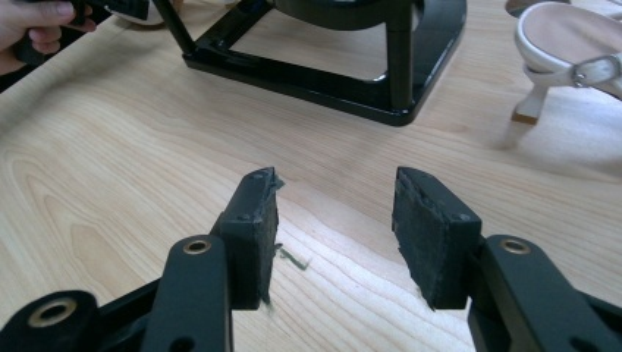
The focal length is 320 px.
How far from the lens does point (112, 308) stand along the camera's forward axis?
0.202ft

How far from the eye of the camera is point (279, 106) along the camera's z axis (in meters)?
0.29

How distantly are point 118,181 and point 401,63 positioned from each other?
255 millimetres

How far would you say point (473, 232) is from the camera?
7.1 centimetres

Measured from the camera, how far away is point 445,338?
16.1cm

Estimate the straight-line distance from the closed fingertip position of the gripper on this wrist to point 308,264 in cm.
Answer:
10.0

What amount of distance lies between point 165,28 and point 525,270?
49.2cm

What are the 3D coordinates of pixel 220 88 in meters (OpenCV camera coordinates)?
(-0.091, -0.088, 0.324)

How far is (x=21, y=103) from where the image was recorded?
40.8 cm

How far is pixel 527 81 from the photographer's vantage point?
24.0 cm

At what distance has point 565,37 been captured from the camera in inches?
6.56

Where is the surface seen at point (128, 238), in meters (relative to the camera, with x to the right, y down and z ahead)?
(-0.140, 0.048, 0.244)

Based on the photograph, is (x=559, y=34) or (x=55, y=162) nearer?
(x=559, y=34)

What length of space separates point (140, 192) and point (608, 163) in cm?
33.3

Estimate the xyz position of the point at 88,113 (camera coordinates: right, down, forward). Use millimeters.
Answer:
(-249, -70, 356)

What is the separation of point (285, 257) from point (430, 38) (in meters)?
0.22

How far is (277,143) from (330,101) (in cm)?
5.6

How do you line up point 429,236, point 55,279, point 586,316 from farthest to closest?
point 55,279, point 429,236, point 586,316

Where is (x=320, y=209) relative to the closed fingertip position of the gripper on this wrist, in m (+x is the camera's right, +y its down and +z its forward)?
(-0.002, 0.016, 0.107)

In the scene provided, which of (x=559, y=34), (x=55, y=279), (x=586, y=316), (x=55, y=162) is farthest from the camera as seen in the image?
(x=55, y=162)

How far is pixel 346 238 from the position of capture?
20.3cm

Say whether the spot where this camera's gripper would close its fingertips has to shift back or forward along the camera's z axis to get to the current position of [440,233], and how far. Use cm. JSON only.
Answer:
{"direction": "back", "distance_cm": 3.9}

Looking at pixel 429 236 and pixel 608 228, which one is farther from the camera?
pixel 608 228

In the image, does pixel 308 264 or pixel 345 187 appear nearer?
pixel 308 264

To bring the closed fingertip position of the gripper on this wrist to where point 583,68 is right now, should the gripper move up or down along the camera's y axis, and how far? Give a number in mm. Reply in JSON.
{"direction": "up", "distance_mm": 58}

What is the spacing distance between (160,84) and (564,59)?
1.173ft

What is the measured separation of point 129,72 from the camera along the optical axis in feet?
1.27
